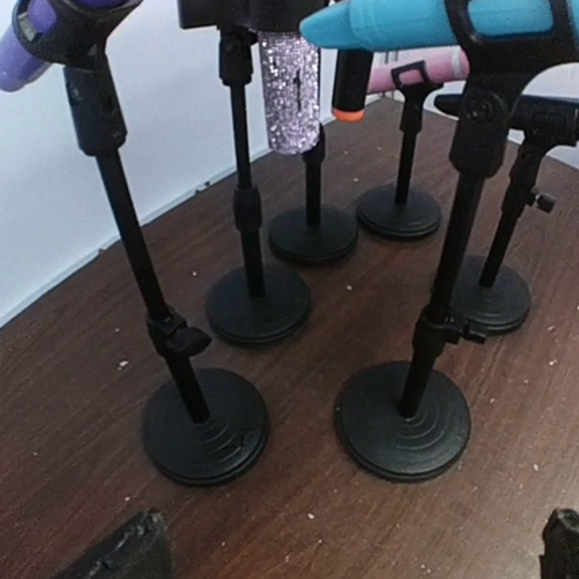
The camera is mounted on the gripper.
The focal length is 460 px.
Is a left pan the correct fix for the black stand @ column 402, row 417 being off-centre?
no

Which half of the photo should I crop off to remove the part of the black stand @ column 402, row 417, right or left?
right

